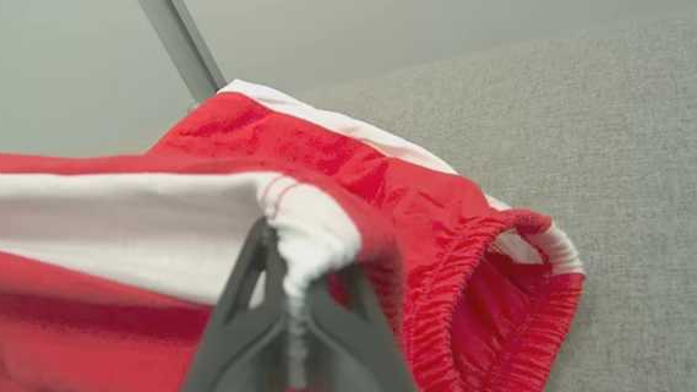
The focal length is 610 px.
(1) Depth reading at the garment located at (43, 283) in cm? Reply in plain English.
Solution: In this image, the depth of the garment located at (43, 283) is roughly 14.7 cm.
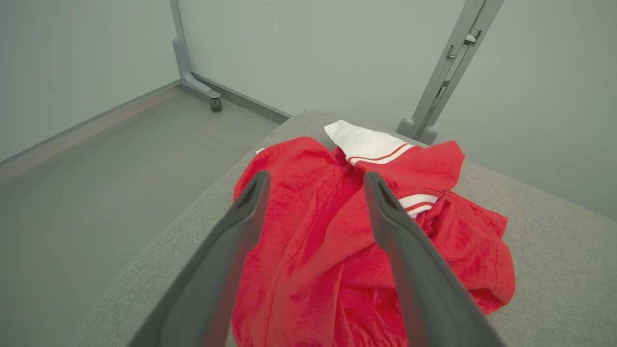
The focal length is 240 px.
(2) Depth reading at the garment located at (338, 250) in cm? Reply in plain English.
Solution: In this image, the depth of the garment located at (338, 250) is roughly 15.3 cm.
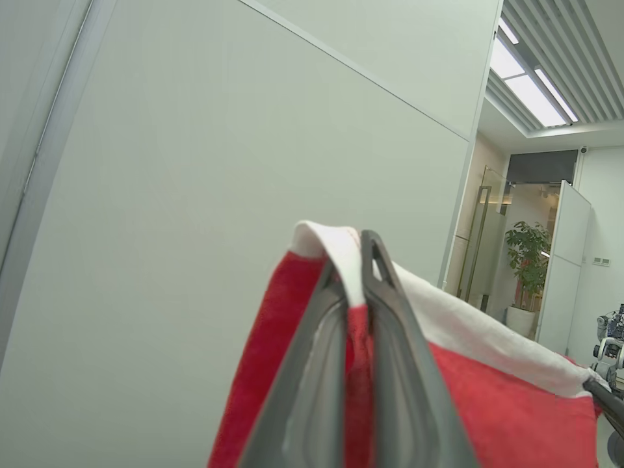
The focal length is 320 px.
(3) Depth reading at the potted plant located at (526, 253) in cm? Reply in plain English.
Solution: In this image, the depth of the potted plant located at (526, 253) is roughly 401.5 cm.
